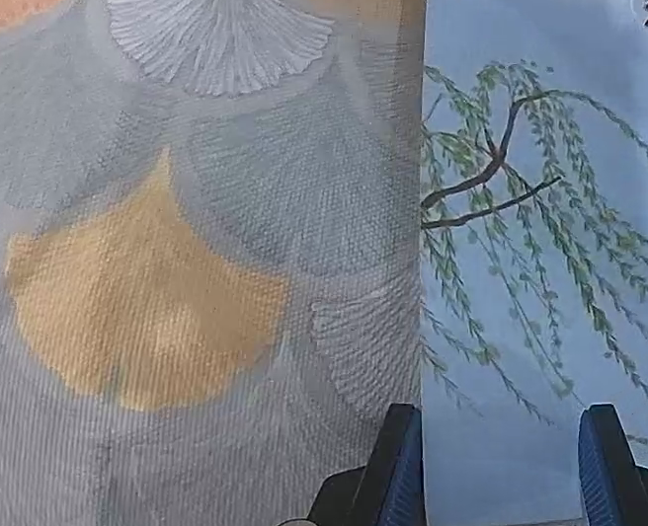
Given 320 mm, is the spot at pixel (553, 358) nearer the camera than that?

yes

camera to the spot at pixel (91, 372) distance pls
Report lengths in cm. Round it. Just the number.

12

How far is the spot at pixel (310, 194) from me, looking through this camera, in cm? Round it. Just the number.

14

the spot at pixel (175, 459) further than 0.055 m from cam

yes

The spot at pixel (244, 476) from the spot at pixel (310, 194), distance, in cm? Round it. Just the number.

6

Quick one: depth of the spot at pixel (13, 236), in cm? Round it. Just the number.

12

